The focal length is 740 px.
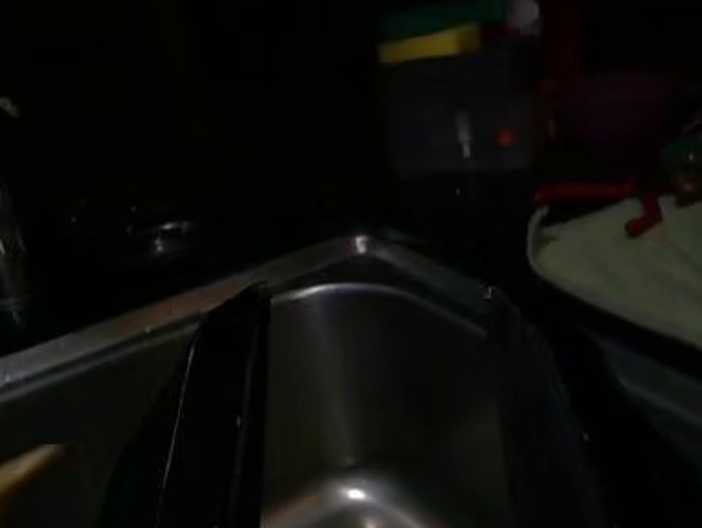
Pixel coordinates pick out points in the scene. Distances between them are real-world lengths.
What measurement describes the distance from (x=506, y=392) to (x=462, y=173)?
0.54 metres

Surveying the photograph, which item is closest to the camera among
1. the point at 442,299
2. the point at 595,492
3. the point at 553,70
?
the point at 595,492

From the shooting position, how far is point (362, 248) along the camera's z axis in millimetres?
570

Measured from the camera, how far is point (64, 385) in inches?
19.16

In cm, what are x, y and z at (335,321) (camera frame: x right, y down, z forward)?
(-1.1, 3.9, 52.6)

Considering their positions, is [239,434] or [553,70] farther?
[553,70]

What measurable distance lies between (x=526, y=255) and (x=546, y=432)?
388mm

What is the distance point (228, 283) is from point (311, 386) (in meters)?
0.10

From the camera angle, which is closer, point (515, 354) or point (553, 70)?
point (515, 354)

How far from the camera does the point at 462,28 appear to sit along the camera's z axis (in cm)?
60.3

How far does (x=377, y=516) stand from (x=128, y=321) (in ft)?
0.74

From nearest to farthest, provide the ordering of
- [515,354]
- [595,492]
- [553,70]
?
[595,492] < [515,354] < [553,70]

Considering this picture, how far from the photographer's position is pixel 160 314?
51.9cm

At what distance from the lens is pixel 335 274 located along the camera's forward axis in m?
0.55

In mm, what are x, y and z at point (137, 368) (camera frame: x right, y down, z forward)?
(-146, 71, 504)

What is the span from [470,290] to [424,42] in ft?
0.79

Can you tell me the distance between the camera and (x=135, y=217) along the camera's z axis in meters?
0.58

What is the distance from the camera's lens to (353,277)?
0.54 metres

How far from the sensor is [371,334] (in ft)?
1.69

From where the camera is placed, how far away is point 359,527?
0.55m

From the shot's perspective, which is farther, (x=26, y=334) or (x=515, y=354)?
(x=26, y=334)

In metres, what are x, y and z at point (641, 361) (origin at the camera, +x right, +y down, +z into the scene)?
(0.136, 0.045, 0.359)

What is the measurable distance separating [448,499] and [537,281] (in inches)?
6.63
